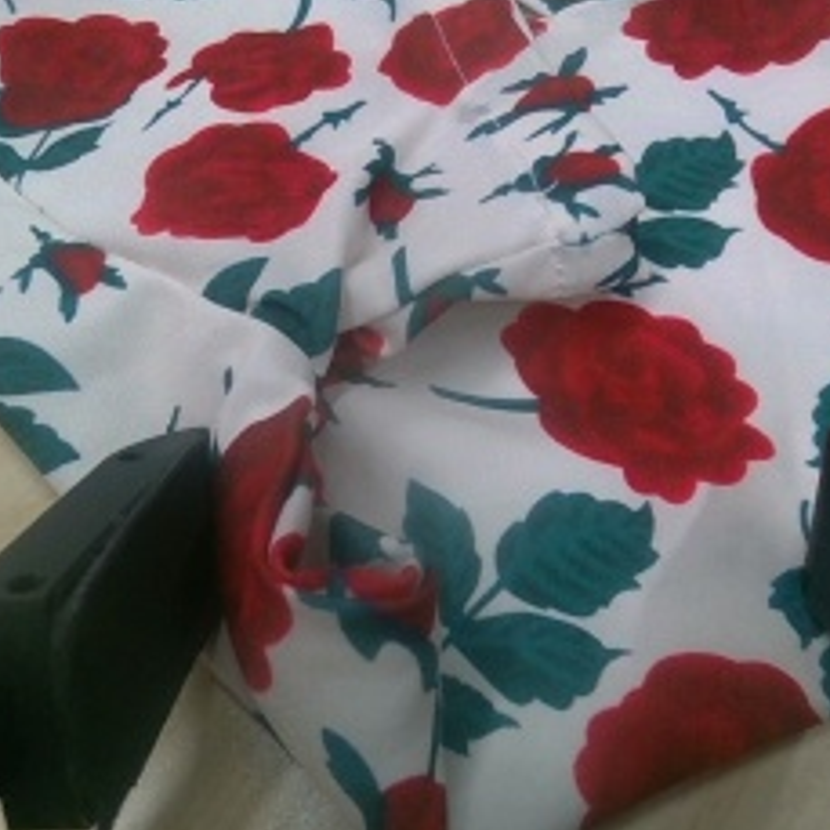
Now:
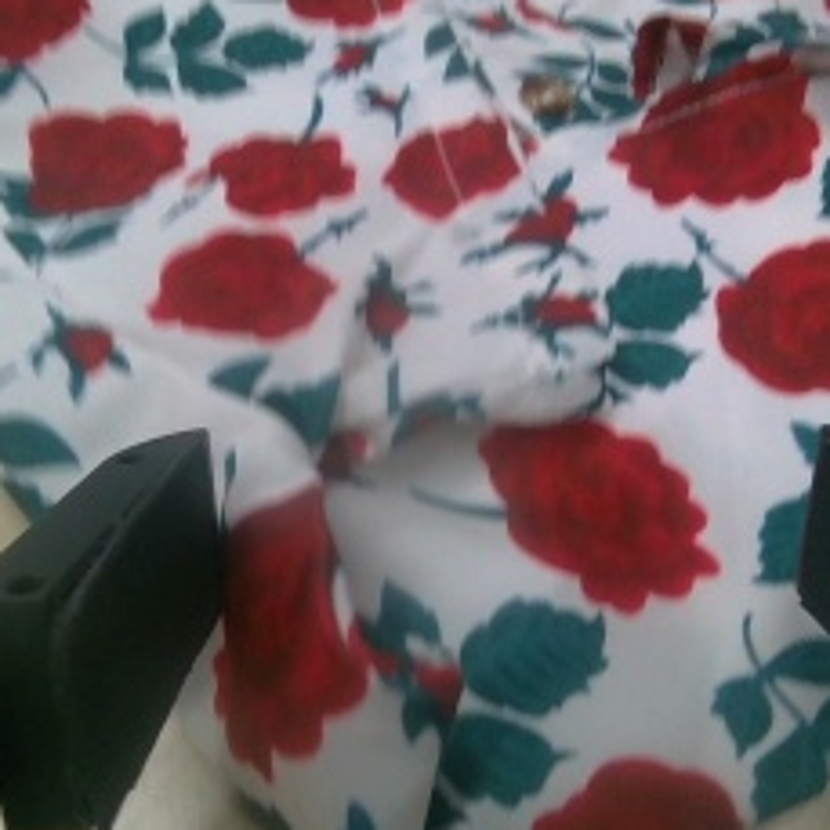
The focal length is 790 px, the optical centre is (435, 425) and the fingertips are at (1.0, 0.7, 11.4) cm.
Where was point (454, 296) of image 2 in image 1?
[462, 175]
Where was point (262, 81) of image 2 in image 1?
out of view
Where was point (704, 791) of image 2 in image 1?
[772, 685]
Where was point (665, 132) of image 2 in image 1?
out of view
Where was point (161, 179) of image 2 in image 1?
[142, 84]
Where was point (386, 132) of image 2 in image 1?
[380, 18]
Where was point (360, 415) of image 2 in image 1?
[368, 309]
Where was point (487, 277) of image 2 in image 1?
[497, 151]
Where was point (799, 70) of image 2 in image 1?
out of view
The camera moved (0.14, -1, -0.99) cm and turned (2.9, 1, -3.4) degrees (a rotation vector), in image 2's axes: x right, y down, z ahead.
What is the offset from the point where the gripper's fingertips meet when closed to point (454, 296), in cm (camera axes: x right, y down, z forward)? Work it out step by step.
Match in image 1: (462, 175)
Lens distortion: small
Corrected for the turn = (462, 175) rotated by (-2.9, -1, 3.4) degrees = (461, 220)
Disparity in y = 220 - 296 = -76 px
Pixels from centre = 220 - 425 = -205 px
Depth = (focal length * move down - pixels from centre * move ahead) / disparity = (790 * (-1) - (-205) * (-0.99)) / (-76) = (-790 - 202.95) / (-76) = -992.95 / (-76) = 13.1 cm
Right of the camera = (x - centre x) * depth / focal length = (454 - 435) * 13.1 / 790 = 0.3 cm
Down from the camera = (y - centre y) * depth / focal length = (296 - 425) * 13.1 / 790 = -2.1 cm
From the fingertips = (right, down, depth) - fingertips = (0.3, -2.1, 13.1) - (1.0, 0.7, 11.4) = (-0.7, -2.8, 1.7) cm
Between the fingers? no
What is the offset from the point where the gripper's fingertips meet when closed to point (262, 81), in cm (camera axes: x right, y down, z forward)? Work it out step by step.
Match in image 1: out of view, so can't triangulate
Depth by eye ≈ 17.4 cm
Right of the camera = (x - centre x) * depth / focal length = (262 - 435) * 17.4 / 790 = -3.8 cm
Down from the camera = (y - centre y) * depth / focal length = (81 - 425) * 17.4 / 790 = -7.6 cm
From the fingertips = (right, down, depth) - fingertips = (-3.8, -7.6, 17.4) - (1.0, 0.7, 11.4) = (-4.8, -8.3, 6.0) cm
Between the fingers? no
